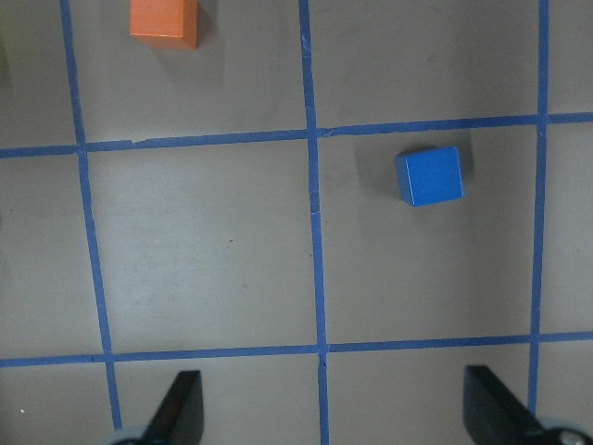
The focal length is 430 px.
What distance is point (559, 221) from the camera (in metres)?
0.46

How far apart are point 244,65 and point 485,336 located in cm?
39.8

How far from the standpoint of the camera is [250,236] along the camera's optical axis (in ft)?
1.54

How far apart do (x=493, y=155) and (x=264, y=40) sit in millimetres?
267

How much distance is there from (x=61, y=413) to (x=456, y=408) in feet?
1.53

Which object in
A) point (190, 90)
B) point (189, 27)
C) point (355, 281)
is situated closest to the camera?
point (189, 27)

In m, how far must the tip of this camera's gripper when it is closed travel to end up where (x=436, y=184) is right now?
0.29

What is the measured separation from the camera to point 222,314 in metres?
0.48

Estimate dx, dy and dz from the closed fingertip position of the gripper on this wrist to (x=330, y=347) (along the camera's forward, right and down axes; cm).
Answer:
(32.9, 2.1, 8.5)

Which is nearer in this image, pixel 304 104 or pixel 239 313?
pixel 304 104

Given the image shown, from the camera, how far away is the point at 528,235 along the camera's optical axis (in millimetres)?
464

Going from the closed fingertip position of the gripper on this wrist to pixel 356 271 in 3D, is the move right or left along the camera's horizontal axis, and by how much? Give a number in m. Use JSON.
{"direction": "right", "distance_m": 0.049}

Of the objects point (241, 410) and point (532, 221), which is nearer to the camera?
point (532, 221)

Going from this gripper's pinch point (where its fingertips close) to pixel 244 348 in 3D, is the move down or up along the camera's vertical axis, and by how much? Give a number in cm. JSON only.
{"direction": "down", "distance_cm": 8.7}

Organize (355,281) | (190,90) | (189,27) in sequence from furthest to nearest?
(355,281) > (190,90) > (189,27)

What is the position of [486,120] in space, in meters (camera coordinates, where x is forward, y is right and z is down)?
(0.445, 0.192, -0.104)

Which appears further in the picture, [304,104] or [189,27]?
[304,104]

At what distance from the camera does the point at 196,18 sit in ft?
1.41

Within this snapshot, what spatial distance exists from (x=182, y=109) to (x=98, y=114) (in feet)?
0.30

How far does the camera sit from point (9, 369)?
19.70 inches

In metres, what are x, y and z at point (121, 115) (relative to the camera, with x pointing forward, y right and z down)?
(0.452, -0.190, -0.110)

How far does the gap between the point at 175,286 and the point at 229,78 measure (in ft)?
0.77

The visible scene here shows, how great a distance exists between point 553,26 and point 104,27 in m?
0.46

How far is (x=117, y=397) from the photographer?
50.3 centimetres

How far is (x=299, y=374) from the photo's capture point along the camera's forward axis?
494 millimetres

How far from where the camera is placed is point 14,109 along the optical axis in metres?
0.45

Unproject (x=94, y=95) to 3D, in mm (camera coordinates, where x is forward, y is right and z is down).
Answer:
(449, -219, -131)
